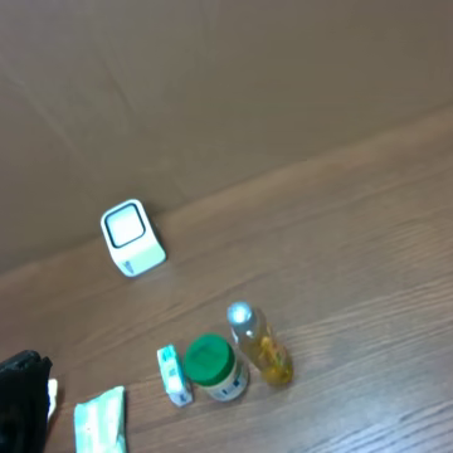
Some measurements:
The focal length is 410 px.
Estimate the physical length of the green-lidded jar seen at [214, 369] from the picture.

It comes to about 9.6 cm.

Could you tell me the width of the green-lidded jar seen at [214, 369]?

Close to 5.8 cm.

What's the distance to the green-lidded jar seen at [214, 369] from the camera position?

Its depth is about 52.7 cm.

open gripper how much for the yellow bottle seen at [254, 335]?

4.3 cm wide.

